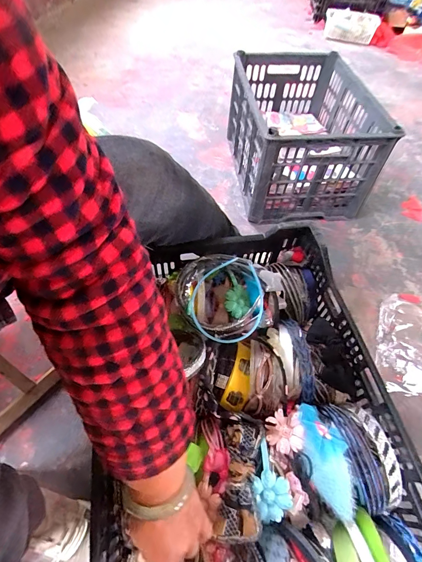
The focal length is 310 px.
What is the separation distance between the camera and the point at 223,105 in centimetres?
134.9

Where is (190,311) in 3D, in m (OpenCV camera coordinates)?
(-0.031, 0.047, 0.469)

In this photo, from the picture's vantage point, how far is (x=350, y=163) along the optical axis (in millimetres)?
770

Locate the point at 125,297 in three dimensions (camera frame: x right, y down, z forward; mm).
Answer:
(-64, 13, 228)

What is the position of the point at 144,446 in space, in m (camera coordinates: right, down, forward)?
(-0.059, 0.147, 0.272)

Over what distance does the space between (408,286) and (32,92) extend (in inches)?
35.06

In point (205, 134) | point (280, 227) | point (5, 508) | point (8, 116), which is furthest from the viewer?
point (205, 134)

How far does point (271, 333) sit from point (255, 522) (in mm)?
249

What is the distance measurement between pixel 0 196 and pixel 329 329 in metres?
0.50

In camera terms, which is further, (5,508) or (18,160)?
(5,508)

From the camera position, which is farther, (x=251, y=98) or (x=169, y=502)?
(x=251, y=98)

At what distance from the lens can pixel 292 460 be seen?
16.27 inches

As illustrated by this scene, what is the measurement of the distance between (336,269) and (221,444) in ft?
1.86

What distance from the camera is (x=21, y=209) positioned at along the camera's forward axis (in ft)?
0.54

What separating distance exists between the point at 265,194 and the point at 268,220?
0.09 m

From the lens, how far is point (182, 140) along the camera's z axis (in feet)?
4.01

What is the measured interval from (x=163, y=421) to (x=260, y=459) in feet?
0.69

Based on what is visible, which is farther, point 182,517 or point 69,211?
point 182,517

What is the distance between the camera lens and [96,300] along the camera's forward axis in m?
0.21

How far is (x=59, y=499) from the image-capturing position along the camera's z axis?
18.51 inches

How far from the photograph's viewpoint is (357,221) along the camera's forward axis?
915mm

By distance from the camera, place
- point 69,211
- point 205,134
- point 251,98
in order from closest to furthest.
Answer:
point 69,211, point 251,98, point 205,134

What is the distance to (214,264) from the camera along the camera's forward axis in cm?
52.9
